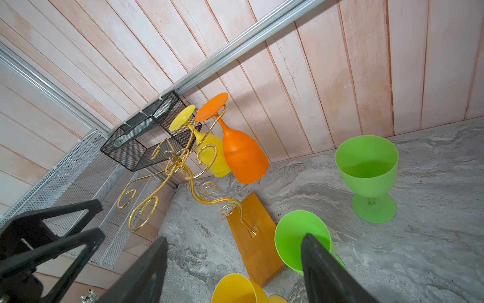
Query: How far left or right should I steer the arm to line up with the yellow disc at pixel (182, 118)? In centimeters, please. Reply in plain English.
Result: The left-right offset of the yellow disc at pixel (182, 118) with respect to the end effector is 11.5 cm to the left.
Query: How far ahead along the tool axis is the yellow disc at pixel (182, 118) from the TCP? In centimeters, please. Reply in plain English.
Result: The yellow disc at pixel (182, 118) lies ahead of the gripper tips, along the gripper axis, by 30.6 cm.
